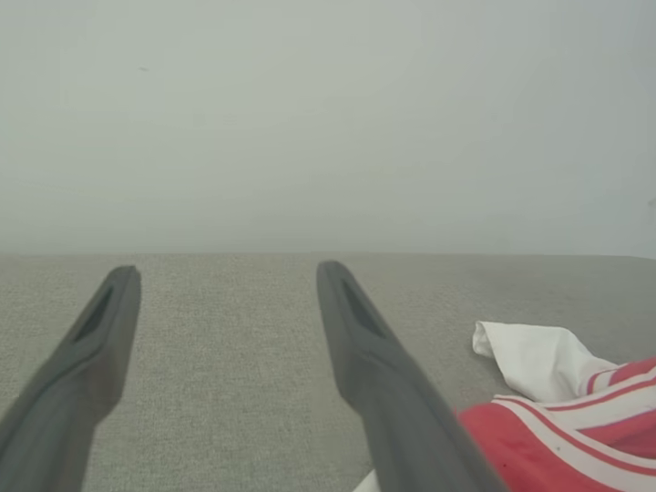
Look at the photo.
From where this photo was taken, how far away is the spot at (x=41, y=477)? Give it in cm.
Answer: 5.4 cm.
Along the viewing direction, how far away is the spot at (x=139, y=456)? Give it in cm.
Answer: 22.8 cm.
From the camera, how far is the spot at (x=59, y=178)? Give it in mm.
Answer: 515 mm.
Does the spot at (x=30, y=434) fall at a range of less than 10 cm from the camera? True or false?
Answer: True.
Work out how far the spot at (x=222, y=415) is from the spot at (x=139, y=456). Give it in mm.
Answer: 53 mm.
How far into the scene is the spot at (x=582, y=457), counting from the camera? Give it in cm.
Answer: 24.6 cm.
